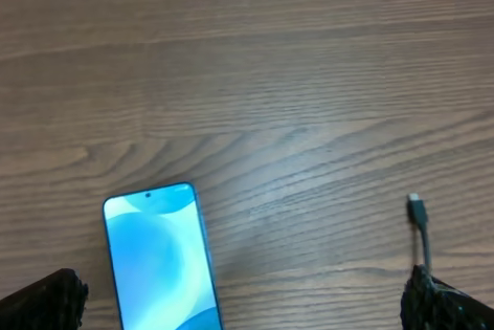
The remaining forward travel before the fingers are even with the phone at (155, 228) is 15.0 centimeters.
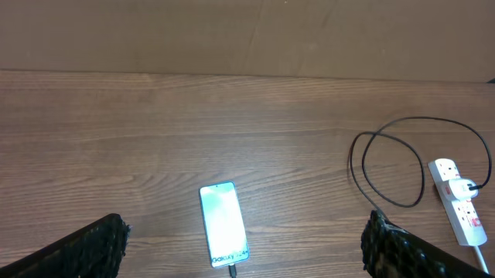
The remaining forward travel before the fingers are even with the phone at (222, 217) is 32.0 centimeters.
